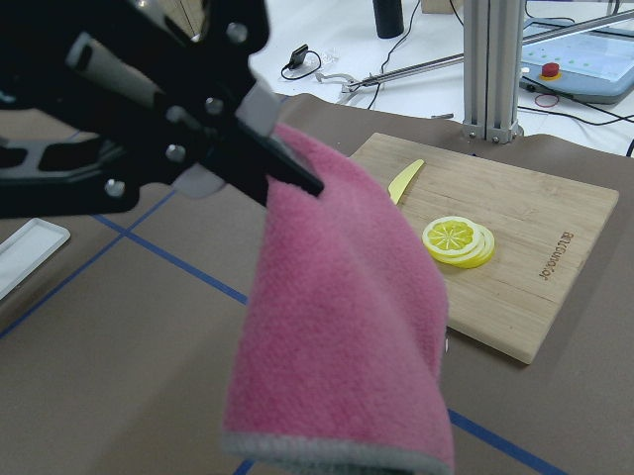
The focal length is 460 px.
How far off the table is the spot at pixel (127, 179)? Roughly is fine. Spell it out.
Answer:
Thirteen inches
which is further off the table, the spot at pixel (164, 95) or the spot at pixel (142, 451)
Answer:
The spot at pixel (164, 95)
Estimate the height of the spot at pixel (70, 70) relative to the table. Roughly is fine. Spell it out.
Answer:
Fifteen inches
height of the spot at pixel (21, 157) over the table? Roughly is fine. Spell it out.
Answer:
Fourteen inches
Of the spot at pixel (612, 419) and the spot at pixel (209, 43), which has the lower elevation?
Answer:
The spot at pixel (612, 419)
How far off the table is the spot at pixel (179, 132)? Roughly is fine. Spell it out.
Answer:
Fourteen inches
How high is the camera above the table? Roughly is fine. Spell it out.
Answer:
Sixteen inches
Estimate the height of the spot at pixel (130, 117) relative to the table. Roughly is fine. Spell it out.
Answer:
Fourteen inches
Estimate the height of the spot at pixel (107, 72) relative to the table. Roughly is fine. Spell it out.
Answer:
Fourteen inches
